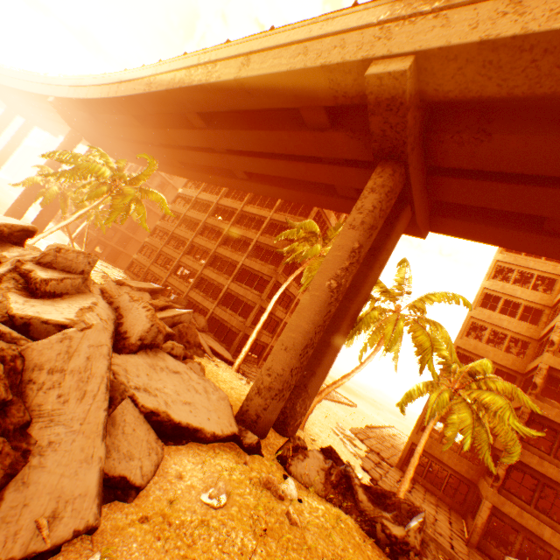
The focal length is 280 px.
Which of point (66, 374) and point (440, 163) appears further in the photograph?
point (440, 163)

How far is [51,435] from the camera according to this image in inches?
168

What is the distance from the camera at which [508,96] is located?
376 inches

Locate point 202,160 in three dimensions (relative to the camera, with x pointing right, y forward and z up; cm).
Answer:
(-799, 2889, 1232)

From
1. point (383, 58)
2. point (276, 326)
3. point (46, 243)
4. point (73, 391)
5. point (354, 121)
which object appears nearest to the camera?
point (73, 391)

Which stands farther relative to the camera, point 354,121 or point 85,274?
point 354,121

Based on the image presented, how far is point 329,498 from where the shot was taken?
9359 millimetres

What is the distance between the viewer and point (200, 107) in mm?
20141

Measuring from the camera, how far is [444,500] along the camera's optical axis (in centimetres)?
2111

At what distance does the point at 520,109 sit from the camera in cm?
1071

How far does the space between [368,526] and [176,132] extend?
3027 cm

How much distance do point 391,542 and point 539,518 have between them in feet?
48.3

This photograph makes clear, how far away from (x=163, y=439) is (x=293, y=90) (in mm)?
15963

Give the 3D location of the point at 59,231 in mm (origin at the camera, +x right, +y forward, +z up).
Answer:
(-42465, 54031, 9371)

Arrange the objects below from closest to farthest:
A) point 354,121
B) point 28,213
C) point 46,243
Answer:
point 354,121 < point 46,243 < point 28,213

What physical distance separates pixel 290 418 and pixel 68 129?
197 feet

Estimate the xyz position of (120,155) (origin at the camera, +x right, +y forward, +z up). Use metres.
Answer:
(-25.29, 44.34, 19.75)

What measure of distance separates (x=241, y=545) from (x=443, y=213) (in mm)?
18278

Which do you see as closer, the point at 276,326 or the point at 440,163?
the point at 440,163

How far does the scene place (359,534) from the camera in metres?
7.87

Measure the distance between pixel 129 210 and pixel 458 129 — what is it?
24022 mm

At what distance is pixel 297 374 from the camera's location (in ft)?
39.0

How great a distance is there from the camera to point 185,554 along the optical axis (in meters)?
4.93
